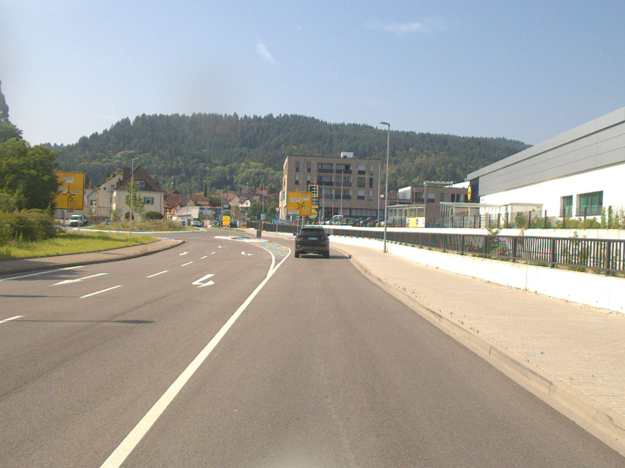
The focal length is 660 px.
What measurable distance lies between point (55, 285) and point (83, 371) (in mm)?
11396

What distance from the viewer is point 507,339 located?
8726mm

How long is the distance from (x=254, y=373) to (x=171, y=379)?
875mm

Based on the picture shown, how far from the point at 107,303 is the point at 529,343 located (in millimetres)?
8646

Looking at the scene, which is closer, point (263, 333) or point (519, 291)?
point (263, 333)

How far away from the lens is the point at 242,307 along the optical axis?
13.0 meters

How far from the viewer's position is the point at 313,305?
13642 millimetres

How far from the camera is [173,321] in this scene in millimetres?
11057

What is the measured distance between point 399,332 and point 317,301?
179 inches

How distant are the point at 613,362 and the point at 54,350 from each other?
21.9 ft

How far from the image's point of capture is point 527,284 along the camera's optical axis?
16.5 metres

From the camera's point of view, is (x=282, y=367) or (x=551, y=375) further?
(x=282, y=367)

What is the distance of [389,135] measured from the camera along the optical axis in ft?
140

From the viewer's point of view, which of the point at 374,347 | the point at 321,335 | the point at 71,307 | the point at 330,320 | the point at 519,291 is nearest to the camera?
the point at 374,347

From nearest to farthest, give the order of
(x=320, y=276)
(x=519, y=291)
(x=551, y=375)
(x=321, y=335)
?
(x=551, y=375) < (x=321, y=335) < (x=519, y=291) < (x=320, y=276)

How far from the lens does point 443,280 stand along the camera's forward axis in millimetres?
18927

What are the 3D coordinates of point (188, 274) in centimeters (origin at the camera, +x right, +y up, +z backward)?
(-424, -131, -2259)

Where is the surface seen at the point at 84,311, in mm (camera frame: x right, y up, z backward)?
(-4254, -1376, -12312)

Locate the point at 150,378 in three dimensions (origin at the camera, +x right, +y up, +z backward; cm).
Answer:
(-166, -142, -678)

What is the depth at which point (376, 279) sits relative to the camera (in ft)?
67.3

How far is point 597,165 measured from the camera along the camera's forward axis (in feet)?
136

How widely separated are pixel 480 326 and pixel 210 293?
7704 millimetres

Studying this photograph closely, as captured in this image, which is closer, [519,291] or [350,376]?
[350,376]
